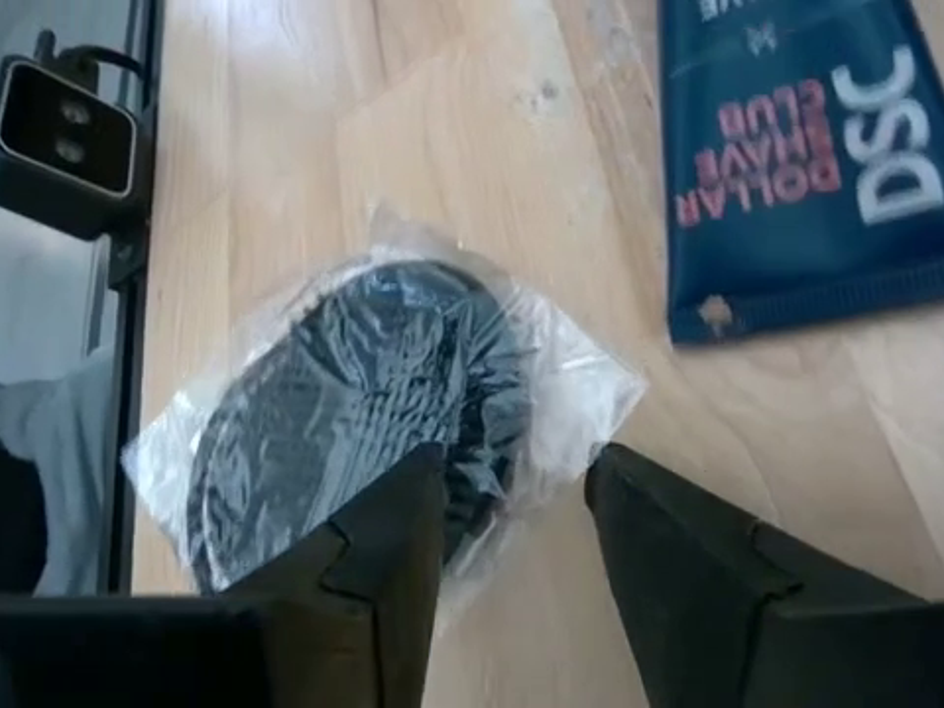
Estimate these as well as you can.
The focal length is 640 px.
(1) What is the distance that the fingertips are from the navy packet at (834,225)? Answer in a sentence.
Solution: Distance is 60 millimetres.
